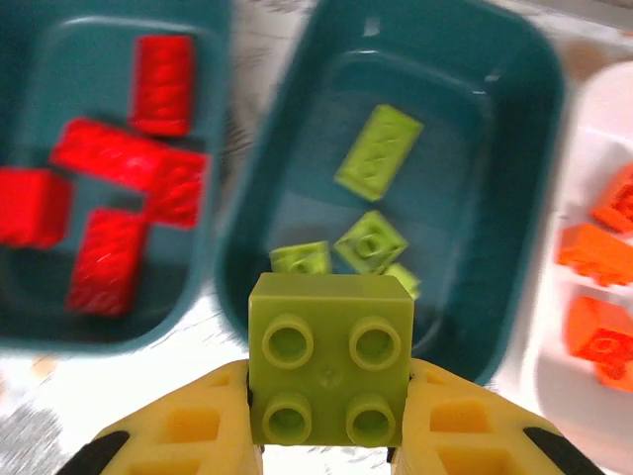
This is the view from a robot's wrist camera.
Ranking the surface at 610,24 and the surface at 95,246 by distance from the camera, which comes out farther?
the surface at 610,24
nearer the camera? the surface at 147,250 or the surface at 327,377
the surface at 327,377
Give the depth of the surface at 65,224 relative to the camera. [cm]
about 25.5 cm
How far away does the surface at 165,440 sit from the point where this was shot? [cm]
about 6.0 cm
distance from camera to the surface at 311,69? [cm]
about 25.6 cm
Can you measure the surface at 327,377 to the surface at 610,24? [cm]
about 41.0 cm
